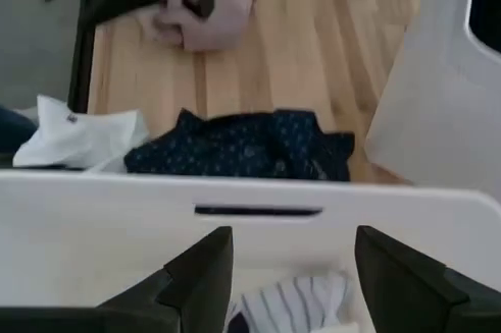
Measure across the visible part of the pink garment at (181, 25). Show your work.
Actual size ~ 12.5 cm
Endpoints: (142, 25), (245, 25)
Size in pixels = 245 - 142 = 103 px
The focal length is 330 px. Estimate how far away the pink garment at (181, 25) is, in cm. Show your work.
Distance from the camera = focal length * actual size / size in pixels = 330 * 12.5 / 103 = 40.0 cm
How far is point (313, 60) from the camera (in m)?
0.51
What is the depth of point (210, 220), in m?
0.21
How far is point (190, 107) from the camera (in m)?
0.43
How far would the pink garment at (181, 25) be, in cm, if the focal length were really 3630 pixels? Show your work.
Distance from the camera = focal length * actual size / size in pixels = 3630 * 12.5 / 103 = 440.5 cm
